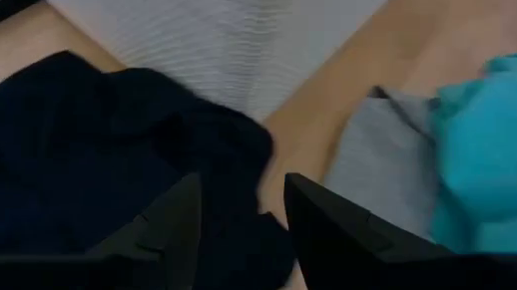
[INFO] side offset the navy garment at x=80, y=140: left 3.5 in
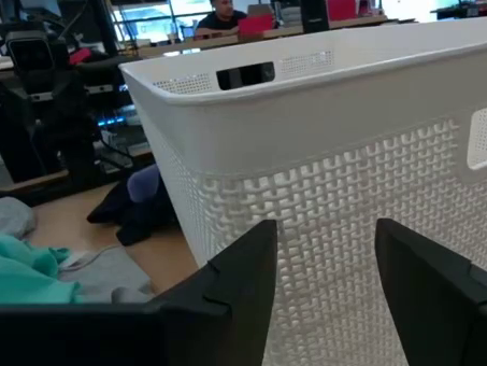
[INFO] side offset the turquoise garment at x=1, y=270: left 10.6 in
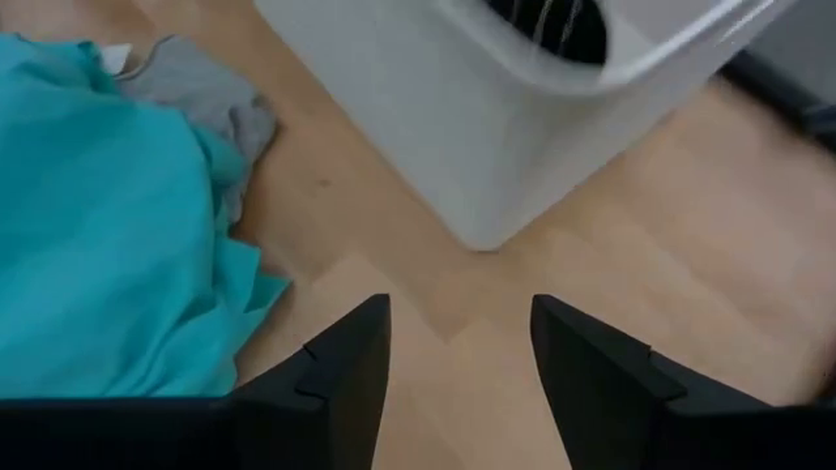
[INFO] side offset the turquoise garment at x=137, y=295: left 7.1 in
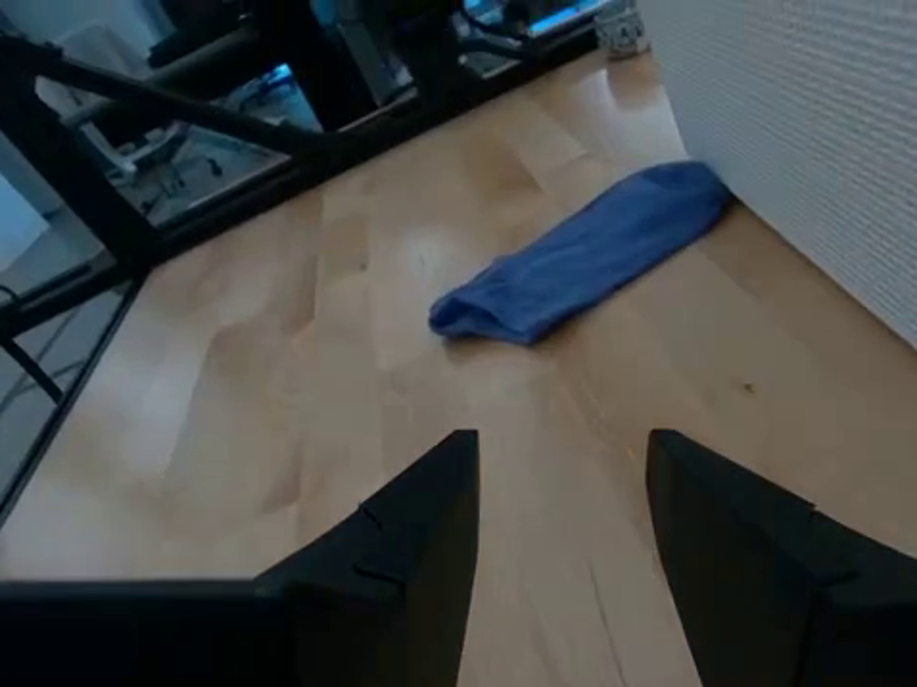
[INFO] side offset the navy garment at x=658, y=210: right 2.9 in
